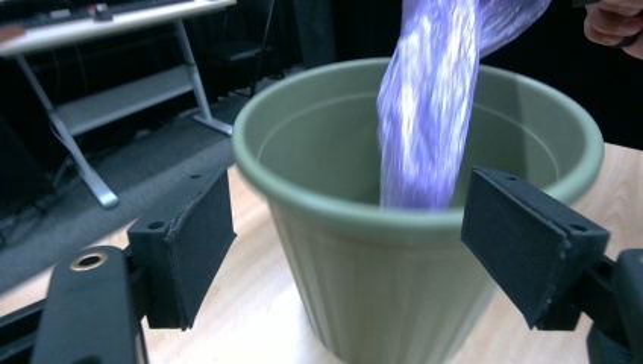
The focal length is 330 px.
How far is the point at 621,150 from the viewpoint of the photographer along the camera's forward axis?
494mm

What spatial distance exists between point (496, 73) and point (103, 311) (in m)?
0.289

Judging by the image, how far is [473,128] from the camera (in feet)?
0.924

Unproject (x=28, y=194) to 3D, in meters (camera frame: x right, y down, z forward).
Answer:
(-1.265, 0.054, 1.407)

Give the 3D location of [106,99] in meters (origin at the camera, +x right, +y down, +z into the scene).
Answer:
(-1.113, -0.430, 1.694)

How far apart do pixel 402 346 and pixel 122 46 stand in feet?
6.693

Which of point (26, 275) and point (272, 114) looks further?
point (26, 275)

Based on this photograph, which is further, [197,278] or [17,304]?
[17,304]

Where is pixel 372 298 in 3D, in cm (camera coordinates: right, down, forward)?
(2.8, 6.5, 18.4)

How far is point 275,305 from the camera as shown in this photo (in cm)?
32.8

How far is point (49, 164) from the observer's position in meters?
1.615

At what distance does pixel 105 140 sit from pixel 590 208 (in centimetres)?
218.0

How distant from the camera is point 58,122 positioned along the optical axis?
4.887ft

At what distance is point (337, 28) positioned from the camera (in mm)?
1422

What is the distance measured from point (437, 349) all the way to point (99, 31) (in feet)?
5.047

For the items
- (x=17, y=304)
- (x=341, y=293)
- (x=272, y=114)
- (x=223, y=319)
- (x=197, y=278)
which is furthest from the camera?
(x=17, y=304)

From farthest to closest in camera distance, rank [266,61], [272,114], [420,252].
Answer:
1. [266,61]
2. [272,114]
3. [420,252]

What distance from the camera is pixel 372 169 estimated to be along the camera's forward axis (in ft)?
1.107

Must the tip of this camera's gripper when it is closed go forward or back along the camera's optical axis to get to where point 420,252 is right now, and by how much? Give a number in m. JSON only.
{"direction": "forward", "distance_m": 0.036}

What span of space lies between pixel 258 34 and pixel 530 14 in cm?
240.3

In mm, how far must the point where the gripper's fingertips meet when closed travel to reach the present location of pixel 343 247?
55

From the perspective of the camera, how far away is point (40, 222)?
1.455 m

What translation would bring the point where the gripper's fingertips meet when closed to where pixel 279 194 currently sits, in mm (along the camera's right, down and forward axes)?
(-30, -1, 47)

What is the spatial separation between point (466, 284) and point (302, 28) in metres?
1.542

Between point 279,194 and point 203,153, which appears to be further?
point 203,153

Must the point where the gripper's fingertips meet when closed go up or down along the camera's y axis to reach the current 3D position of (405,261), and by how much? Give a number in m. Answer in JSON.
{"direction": "down", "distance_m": 0.030}

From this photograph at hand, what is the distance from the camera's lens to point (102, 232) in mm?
1373
